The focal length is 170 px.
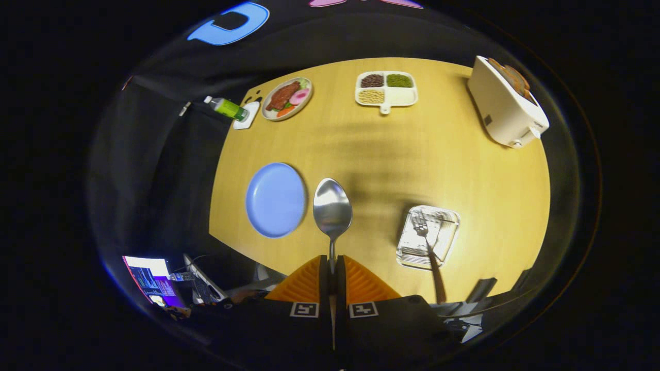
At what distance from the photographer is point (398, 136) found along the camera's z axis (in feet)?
1.04

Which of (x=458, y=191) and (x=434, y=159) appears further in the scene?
(x=434, y=159)

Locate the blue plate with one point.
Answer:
(275,200)

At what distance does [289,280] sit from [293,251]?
0.30 meters

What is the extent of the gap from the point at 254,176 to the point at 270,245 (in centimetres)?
22.1

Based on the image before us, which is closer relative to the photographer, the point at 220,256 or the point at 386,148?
the point at 386,148

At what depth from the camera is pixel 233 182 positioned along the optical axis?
51.7 centimetres

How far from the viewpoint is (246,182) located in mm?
483

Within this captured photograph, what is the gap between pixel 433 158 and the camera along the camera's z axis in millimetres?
281

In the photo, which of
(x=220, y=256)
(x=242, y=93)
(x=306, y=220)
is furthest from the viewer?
(x=220, y=256)

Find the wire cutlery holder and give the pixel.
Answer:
(432, 237)

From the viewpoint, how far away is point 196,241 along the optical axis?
763 mm

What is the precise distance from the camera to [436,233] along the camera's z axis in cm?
25.2

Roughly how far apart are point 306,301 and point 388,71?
554 millimetres

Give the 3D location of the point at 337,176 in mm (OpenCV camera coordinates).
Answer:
(6, -37, 358)

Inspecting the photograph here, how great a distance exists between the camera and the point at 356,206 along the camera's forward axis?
0.33 m

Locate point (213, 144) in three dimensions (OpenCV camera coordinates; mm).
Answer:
(-762, -348, 821)

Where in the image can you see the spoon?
[332, 208]

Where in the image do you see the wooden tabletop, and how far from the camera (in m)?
(464, 165), 0.252 m

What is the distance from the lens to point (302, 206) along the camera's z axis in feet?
1.22

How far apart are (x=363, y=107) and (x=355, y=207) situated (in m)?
0.28
